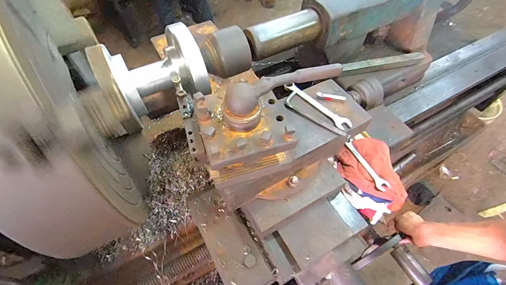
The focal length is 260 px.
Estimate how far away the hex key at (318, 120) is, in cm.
52.9
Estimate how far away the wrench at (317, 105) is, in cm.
55.0
